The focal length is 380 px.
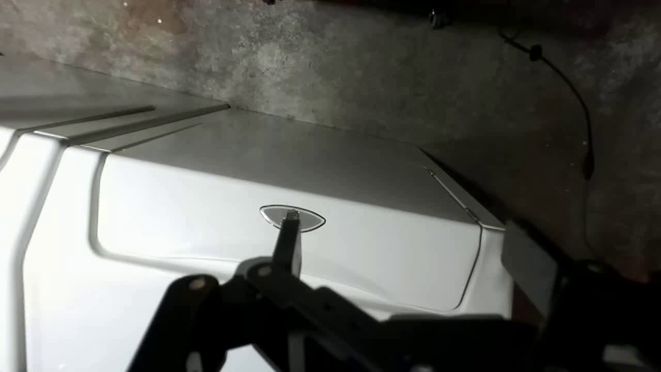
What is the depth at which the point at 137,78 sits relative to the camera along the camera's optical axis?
137.6 cm

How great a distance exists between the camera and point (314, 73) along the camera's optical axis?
1.329 meters

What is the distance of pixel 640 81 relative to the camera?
1287 mm

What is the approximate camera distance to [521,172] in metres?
1.385

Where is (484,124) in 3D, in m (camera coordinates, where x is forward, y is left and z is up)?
(1.346, -0.536, 0.228)

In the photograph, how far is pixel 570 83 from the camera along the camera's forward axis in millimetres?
1300

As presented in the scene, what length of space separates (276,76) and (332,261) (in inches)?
38.18

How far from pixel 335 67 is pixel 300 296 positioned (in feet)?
4.271

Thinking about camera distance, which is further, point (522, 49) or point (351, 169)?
point (522, 49)

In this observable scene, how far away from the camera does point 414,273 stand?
0.529 m

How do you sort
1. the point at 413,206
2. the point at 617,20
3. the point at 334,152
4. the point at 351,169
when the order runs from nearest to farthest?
the point at 413,206
the point at 351,169
the point at 334,152
the point at 617,20

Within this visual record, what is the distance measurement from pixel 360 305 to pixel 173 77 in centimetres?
118.2

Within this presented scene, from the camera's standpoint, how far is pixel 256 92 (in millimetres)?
1360

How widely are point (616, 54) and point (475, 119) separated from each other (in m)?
0.492

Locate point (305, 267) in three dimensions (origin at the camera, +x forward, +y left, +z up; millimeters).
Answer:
(532, 38, -112)

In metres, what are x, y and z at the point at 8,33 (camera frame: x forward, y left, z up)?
(1.349, 1.154, 0.552)

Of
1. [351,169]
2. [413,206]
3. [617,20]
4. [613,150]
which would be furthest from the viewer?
[613,150]

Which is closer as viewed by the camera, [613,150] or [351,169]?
[351,169]

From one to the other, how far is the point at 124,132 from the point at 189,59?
76.6 cm

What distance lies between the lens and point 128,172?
0.553 metres

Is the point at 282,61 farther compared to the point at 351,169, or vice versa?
the point at 282,61

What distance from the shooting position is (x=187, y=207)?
0.545 m

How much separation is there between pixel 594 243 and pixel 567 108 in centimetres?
53.3
